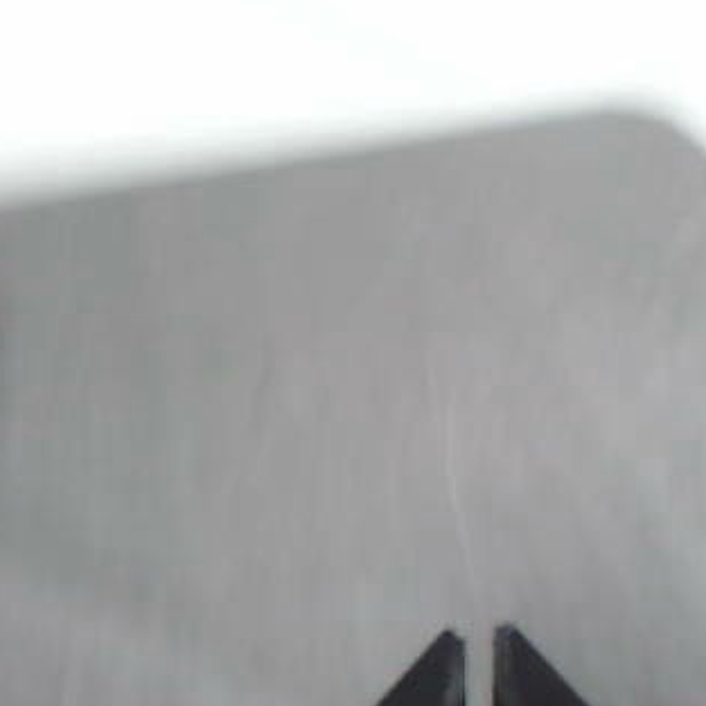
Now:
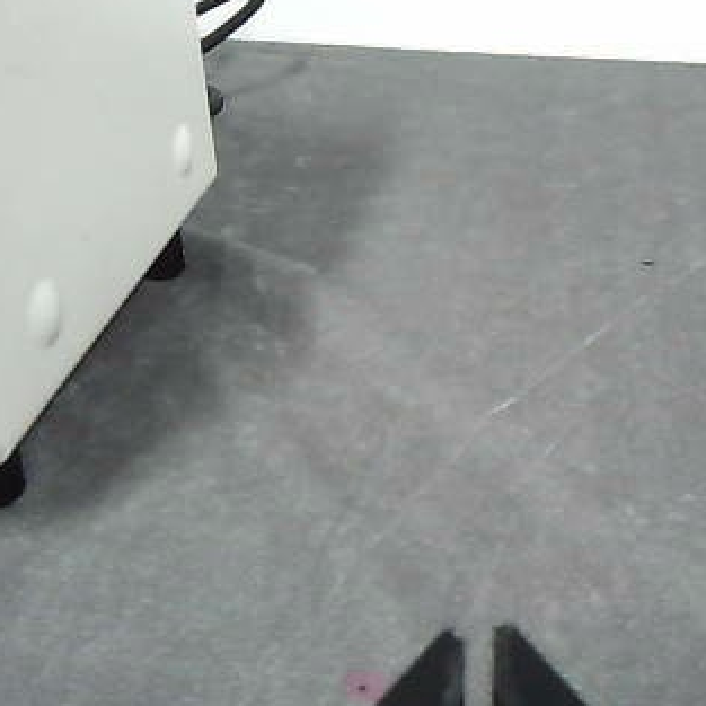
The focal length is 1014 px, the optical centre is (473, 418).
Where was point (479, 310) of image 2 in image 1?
[116, 516]
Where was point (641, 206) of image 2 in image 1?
[238, 355]
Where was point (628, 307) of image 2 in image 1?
[245, 474]
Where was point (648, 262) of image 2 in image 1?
[254, 419]
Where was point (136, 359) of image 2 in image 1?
out of view
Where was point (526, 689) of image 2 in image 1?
on the gripper
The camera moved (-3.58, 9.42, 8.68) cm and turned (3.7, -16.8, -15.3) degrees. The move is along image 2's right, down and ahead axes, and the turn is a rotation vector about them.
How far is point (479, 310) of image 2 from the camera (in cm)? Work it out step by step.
Same point in image 1: (116, 516)
Lens distortion: small
With the camera's turn undone = (116, 516) rotated by (-3.7, 16.8, 15.3) degrees = (402, 520)
Disparity in y = 520 − 310 = 210 px
Pixels from centre = 520 − 418 = 102 px
Depth = (focal length × move down − pixels from centre × move ahead) / disparity = (1014 × 9.42 − 102 × 8.68) / 210 = (9551.88 − 885.36) / 210 = 8666.52 / 210 = 41.3 cm
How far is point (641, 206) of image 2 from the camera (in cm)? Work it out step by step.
Same point in image 1: (238, 355)
Lens distortion: small
With the camera's turn undone = (238, 355) rotated by (-3.7, 16.8, 15.3) degrees = (552, 402)
Disparity in y = 402 − 206 = 196 px
Pixels from centre = 402 − 418 = -16 px
Depth = (focal length × move down − pixels from centre × move ahead) / disparity = (1014 × 9.42 − (-16) × 8.68) / 196 = (9551.88 − (-138.88)) / 196 = 9690.76 / 196 = 49.4 cm
